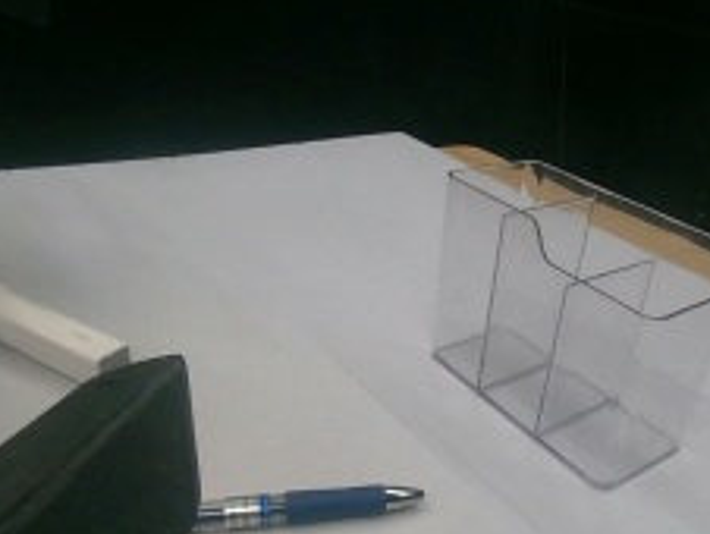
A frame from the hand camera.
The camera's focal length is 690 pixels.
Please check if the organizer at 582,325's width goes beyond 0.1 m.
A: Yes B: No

A

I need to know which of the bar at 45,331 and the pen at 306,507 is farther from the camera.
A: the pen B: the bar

B

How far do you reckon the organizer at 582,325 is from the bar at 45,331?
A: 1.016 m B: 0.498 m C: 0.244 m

C

